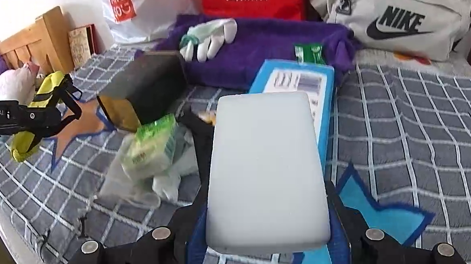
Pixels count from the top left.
**Hey, quick question: would the white foam block at (x=266, y=200) be too wide for the gripper if the fingers open to 10 centimetres?**
No

**If the robot picked up the white foam block at (x=266, y=200) and set it down at the purple towel at (x=268, y=38), would the object move farther from the camera or closer to the camera?**
Farther

**To head to the white foam block at (x=266, y=200), should the purple towel at (x=268, y=38) move down or up in the image?**
Down

